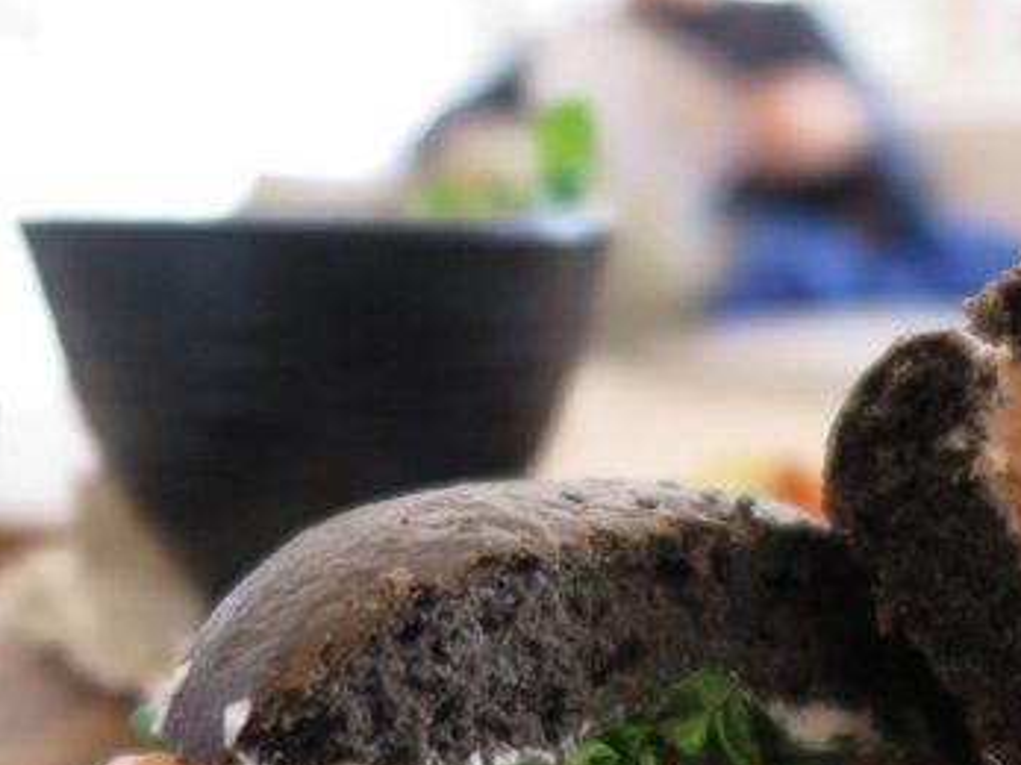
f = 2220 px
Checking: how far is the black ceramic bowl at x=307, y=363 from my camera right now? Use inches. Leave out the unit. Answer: 15.0
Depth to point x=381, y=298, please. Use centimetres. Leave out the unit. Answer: 37.7
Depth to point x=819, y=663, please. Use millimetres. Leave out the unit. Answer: 301
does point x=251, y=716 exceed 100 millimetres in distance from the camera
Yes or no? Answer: yes
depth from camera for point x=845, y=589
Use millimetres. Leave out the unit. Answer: 303
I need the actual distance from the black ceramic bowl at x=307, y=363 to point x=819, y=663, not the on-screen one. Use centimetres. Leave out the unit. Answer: 12.4
